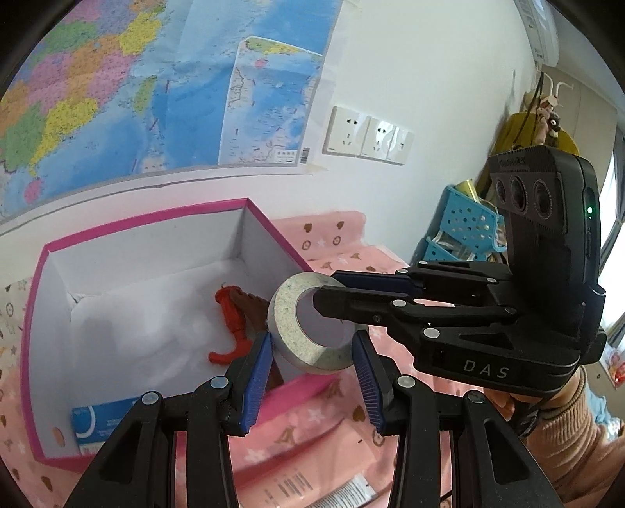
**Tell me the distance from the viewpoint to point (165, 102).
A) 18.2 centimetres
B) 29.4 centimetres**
A)

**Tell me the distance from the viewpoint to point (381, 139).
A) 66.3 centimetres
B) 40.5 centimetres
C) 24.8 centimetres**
B)

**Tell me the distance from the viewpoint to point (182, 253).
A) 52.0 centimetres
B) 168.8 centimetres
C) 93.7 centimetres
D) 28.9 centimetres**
D)

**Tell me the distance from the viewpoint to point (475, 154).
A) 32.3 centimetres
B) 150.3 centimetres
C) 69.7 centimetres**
C)

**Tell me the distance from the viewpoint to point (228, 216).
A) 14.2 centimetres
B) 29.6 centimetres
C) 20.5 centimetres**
B)

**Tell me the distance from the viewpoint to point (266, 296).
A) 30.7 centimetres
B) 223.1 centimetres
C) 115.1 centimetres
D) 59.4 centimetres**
A)

